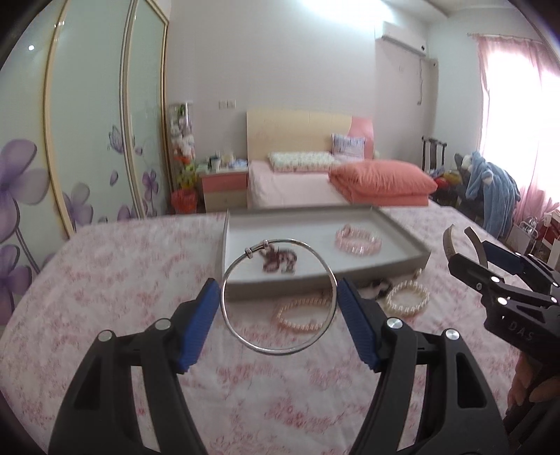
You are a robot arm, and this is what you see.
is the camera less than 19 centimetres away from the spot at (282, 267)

no

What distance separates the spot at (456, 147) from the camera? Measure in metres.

1.954 metres.

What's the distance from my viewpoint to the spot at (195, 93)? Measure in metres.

The spot at (195, 93) sits about 1.803 metres away.

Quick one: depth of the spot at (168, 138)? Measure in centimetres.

About 192.7 centimetres from the camera.

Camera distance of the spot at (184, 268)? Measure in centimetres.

Close to 31.0 centimetres.

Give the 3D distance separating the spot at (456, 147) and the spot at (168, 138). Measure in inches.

Just about 138.0 inches.

